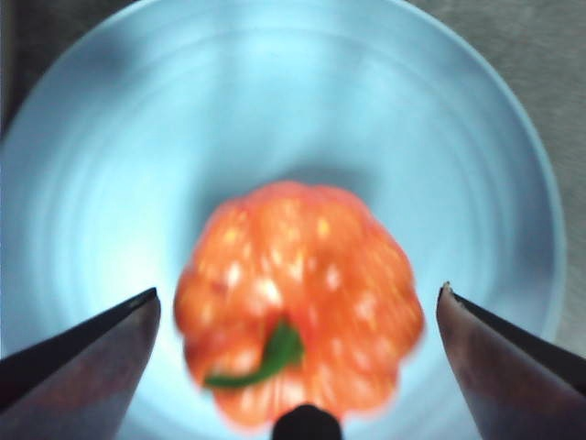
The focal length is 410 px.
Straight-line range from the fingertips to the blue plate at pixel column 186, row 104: 8.6 centimeters.
